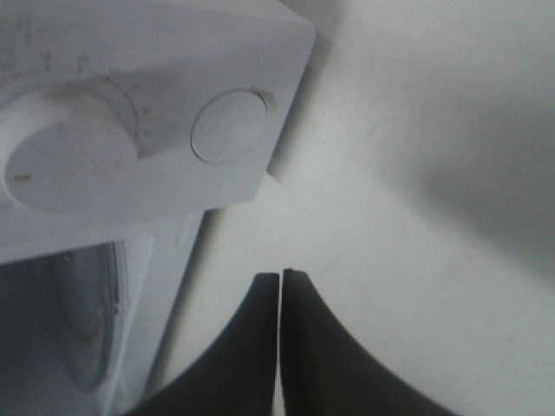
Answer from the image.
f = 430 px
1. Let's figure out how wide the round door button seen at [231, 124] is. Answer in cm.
3.5 centimeters
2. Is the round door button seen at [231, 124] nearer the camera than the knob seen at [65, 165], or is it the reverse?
The knob
